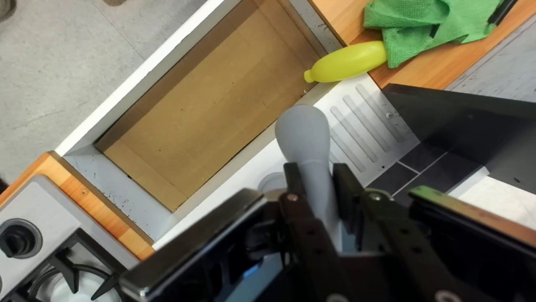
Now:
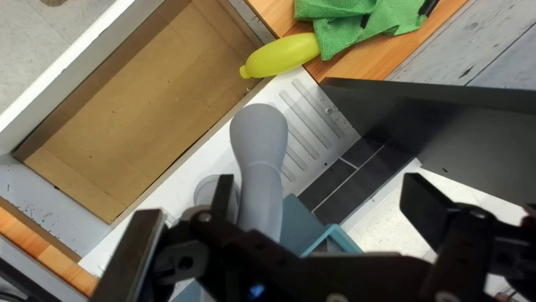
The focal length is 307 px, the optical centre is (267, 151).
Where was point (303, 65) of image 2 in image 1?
[368, 72]
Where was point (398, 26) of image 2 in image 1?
[467, 35]
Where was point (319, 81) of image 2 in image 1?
[382, 87]
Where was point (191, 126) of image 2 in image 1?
[250, 125]
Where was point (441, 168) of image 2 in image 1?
[512, 178]
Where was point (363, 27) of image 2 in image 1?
[432, 36]
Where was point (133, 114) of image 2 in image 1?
[199, 112]
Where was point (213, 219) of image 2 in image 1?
on the gripper
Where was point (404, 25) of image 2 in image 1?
[472, 33]
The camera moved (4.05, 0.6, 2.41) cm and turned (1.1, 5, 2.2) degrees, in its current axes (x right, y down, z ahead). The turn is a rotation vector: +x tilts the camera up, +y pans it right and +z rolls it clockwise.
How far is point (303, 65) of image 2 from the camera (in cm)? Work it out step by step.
Same point in image 1: (368, 72)
Lens distortion: small
Corrected for the turn = (368, 72) rotated by (-1.1, -5, -2.2) degrees = (336, 77)
Shift in x = 336 − 303 = 33 px
Pixels from centre = 336 − 267 = 69 px
Depth = (focal length × move right − pixels from centre × move ahead) / shift = (307 × 4.05 − 69 × 2.41) / 33 = (1243.35 − 166.29) / 33 = 1077.06 / 33 = 32.6 cm
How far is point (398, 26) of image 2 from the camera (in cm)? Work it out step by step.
Same point in image 1: (467, 35)
Lens distortion: small
Corrected for the turn = (467, 35) rotated by (-1.1, -5, -2.2) degrees = (425, 41)
Shift in x = 425 − 398 = 27 px
Pixels from centre = 425 − 267 = 158 px
Depth = (focal length × move right − pixels from centre × move ahead) / shift = (307 × 4.05 − 158 × 2.41) / 27 = (1243.35 − 380.78) / 27 = 862.57 / 27 = 31.9 cm
